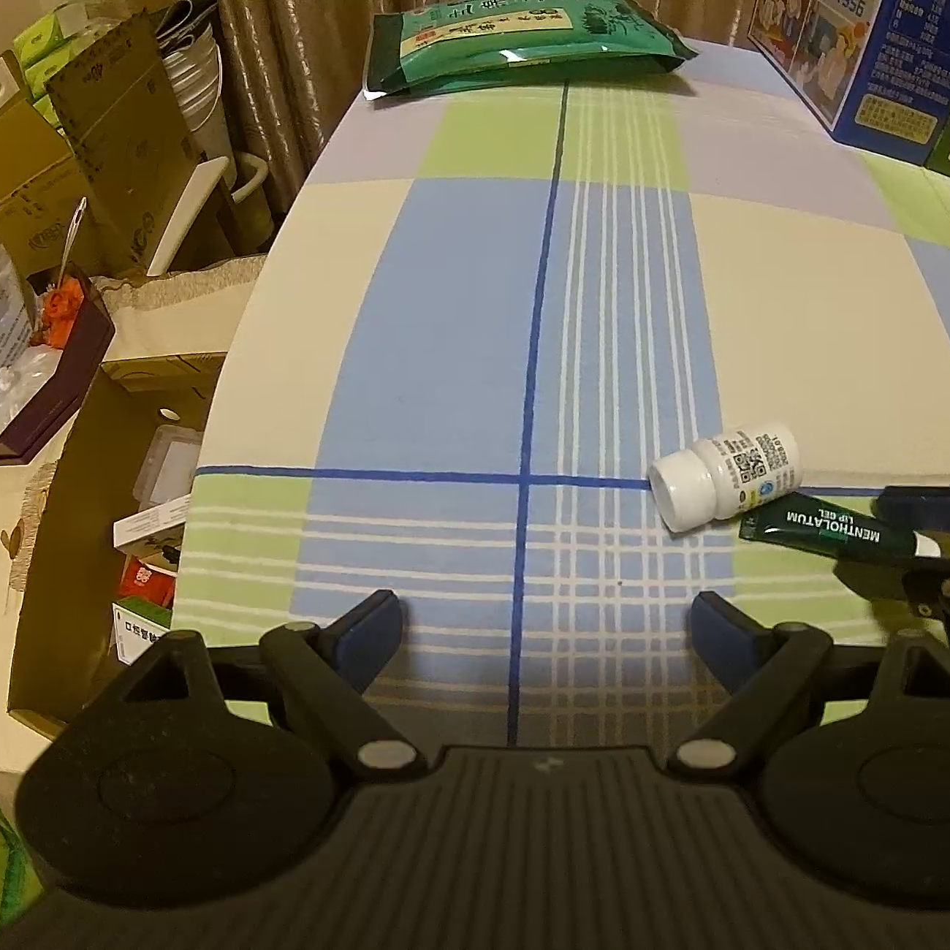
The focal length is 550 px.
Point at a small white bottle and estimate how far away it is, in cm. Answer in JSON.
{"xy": [728, 473], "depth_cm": 16.0}
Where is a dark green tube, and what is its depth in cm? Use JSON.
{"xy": [801, 522], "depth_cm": 16.8}
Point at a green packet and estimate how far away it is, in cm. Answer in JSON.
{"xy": [443, 47], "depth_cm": 27.1}
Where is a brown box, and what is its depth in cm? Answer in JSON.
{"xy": [135, 139], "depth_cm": 58.4}
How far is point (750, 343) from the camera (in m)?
0.21
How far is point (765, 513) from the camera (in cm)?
17.2
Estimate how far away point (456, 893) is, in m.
0.04
